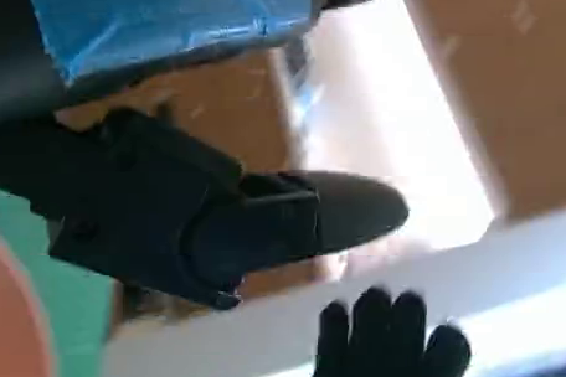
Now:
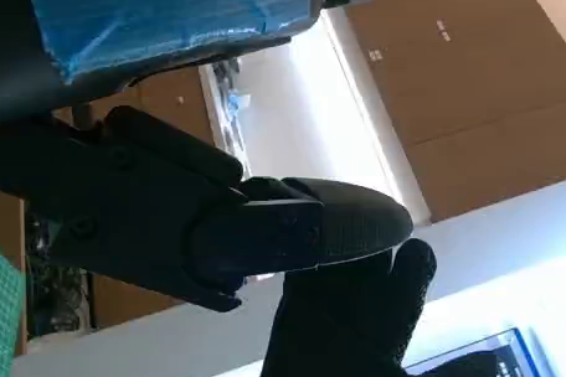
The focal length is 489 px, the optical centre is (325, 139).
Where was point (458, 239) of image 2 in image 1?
[535, 246]
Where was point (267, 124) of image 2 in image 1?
[336, 122]
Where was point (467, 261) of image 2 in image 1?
[544, 268]
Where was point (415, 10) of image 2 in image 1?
[488, 3]
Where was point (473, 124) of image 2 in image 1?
[551, 121]
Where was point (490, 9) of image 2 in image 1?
out of view
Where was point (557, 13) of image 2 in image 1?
out of view
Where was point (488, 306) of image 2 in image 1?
out of view
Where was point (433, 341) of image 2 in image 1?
[507, 350]
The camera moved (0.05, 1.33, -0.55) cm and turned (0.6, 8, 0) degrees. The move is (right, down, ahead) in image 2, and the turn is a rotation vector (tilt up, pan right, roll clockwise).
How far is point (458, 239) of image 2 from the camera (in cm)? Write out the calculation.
Match in image 1: (535, 246)
Lens distortion: small
Corrected for the turn = (535, 246) rotated by (-0.6, -8, 0) degrees = (459, 246)
Shift in y = 246 - 239 = 7 px, too small to triangulate
Depth by eye ≈ 100.3 cm
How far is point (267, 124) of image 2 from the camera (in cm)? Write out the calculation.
Match in image 1: (336, 122)
Lens distortion: small
Corrected for the turn = (336, 122) rotated by (-0.6, -8, 0) degrees = (267, 127)
Shift in y = 127 - 124 = 3 px, too small to triangulate
Depth by eye ≈ 228.8 cm
